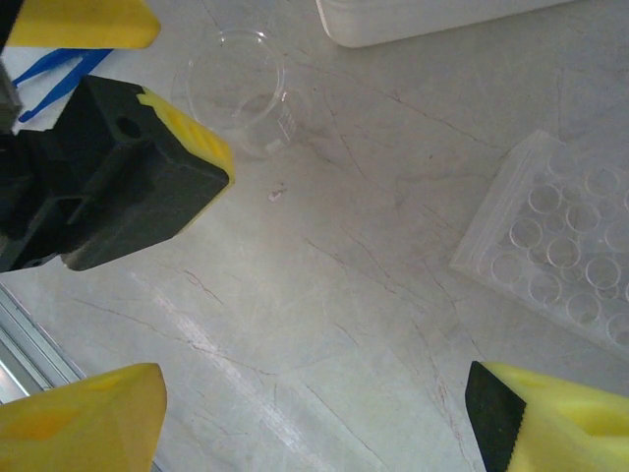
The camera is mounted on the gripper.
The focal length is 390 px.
Q: Tell which is farther away: the surface at (186, 77) or the surface at (111, 129).
A: The surface at (186, 77).
Q: Tell which is farther away: the surface at (112, 242) or the surface at (243, 125).
A: The surface at (243, 125).
Q: What distance separates the surface at (541, 76) from the surface at (373, 181)?
A: 112 mm.
Q: Could you estimate how far the surface at (541, 76) is from the camera?
A: 218 mm.
Q: What depth does the camera see the surface at (373, 181) at?
A: 226 mm.
